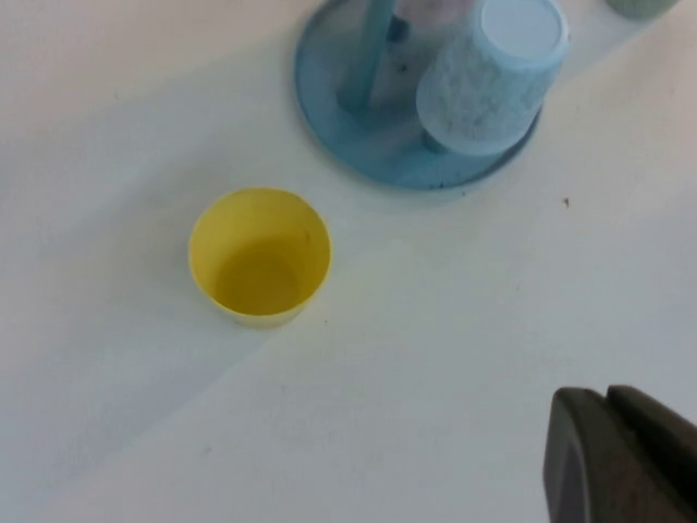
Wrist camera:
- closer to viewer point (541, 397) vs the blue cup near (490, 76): blue cup near (490, 76)
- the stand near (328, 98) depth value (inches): 19.6
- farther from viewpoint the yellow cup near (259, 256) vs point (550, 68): yellow cup near (259, 256)
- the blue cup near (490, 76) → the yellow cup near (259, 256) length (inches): 7.4
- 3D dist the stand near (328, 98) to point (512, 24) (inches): 6.8
